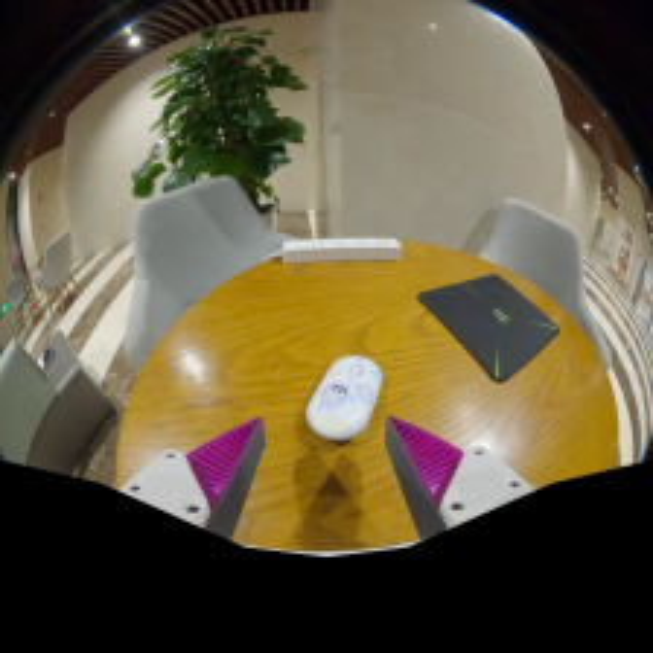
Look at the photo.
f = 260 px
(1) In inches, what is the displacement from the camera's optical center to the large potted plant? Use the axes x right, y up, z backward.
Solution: (-25.5, 39.3, -34.1)
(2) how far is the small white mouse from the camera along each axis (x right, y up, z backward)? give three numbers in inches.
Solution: (0.6, -2.9, -9.2)
